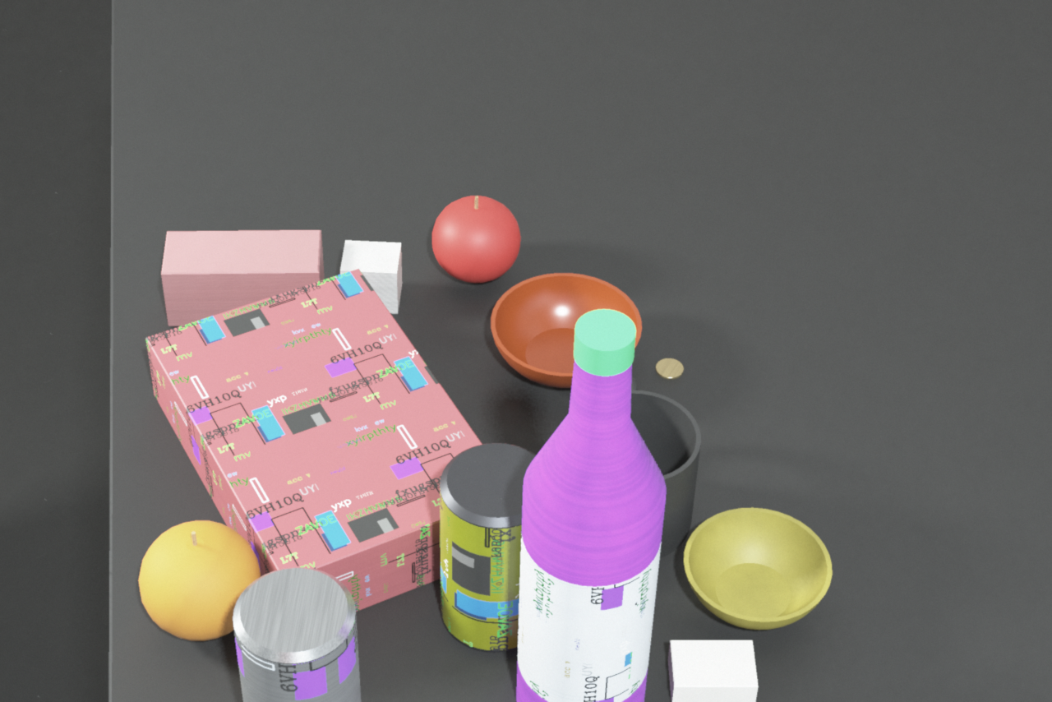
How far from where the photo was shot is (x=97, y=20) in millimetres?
3030

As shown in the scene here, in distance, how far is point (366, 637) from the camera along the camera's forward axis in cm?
121.1

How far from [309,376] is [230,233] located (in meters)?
0.162

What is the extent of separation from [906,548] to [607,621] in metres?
0.283

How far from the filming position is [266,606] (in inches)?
42.22

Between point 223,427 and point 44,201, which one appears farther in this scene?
point 44,201

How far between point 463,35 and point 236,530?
0.580 meters

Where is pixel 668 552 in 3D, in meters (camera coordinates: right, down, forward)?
(0.091, 0.128, 1.263)

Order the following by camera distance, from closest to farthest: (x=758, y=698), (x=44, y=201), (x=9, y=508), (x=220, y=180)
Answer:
(x=758, y=698), (x=220, y=180), (x=9, y=508), (x=44, y=201)

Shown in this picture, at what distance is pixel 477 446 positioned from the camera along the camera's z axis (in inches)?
45.71

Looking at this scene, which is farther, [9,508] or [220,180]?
[9,508]

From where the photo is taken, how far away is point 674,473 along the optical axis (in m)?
1.212

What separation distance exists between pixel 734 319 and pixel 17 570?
113.1 cm

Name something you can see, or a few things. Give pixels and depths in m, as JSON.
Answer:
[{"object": "block", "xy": [712, 671], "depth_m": 1.174}]

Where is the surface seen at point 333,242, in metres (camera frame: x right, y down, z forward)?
(-0.143, -0.080, 1.475)

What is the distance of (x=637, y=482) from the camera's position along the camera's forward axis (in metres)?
1.024

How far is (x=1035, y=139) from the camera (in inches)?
62.41

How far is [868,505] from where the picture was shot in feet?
4.259
